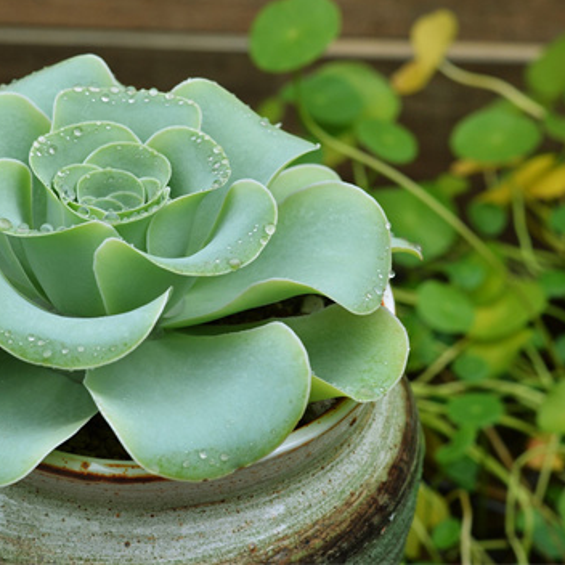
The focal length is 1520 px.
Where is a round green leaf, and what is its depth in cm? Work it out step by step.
Pixel: (294, 31)
Opposite edges: (252, 60), (334, 4)
Apparent size = √((334 - 252)² + (60 - 4)²) = 99 px
Physical size ≈ 4.5 cm
Distance from the camera = focal length × physical size / apparent size = 1520 × 4.5 / 99 = 69.1 cm
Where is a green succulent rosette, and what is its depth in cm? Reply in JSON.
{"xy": [109, 276], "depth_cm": 44.9}
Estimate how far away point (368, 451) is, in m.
0.468
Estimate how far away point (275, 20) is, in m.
0.692
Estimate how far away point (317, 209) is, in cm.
48.1
